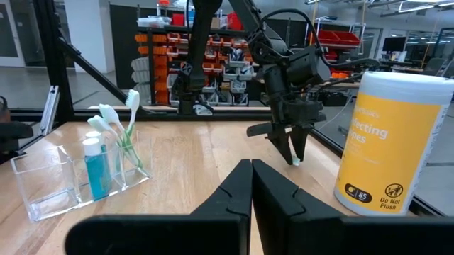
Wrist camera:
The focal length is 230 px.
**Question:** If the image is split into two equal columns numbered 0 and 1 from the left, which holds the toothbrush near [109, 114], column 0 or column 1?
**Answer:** column 0

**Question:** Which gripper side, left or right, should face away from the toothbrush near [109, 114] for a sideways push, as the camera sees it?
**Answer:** right

